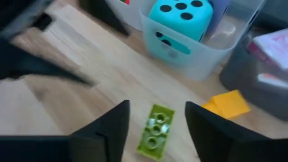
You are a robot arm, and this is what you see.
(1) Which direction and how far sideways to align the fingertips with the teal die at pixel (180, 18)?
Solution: Right 3.8cm
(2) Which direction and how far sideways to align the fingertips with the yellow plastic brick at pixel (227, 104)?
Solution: Right 9.6cm
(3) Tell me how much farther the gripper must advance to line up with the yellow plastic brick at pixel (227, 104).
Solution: 7.1cm
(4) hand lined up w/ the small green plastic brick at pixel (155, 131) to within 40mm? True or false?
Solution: False
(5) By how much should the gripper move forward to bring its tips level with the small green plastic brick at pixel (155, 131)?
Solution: 5.2cm
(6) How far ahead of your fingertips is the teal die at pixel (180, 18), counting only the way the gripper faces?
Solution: 11.7cm
